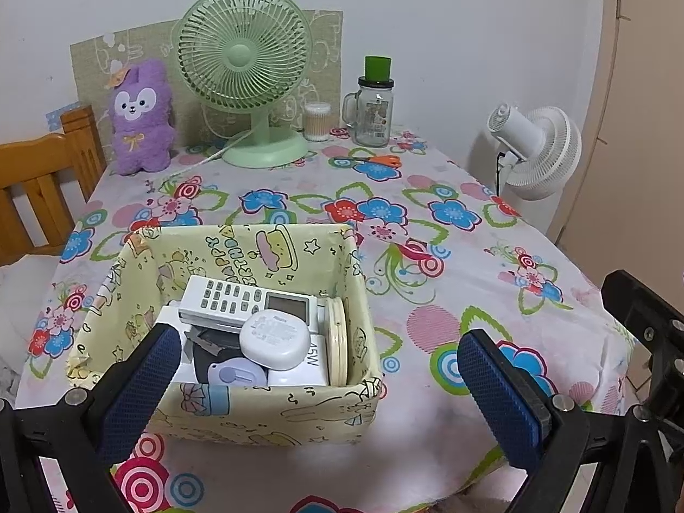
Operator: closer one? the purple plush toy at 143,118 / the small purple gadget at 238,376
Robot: The small purple gadget is nearer the lens.
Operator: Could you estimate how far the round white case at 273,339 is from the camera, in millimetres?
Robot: Estimated at 232 millimetres.
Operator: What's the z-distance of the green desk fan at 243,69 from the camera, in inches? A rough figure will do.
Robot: The green desk fan at 243,69 sits about 18 inches away.
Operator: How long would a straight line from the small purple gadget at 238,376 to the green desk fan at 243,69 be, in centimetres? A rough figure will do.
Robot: It comes to 41 centimetres.
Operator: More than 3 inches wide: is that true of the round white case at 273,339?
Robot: No
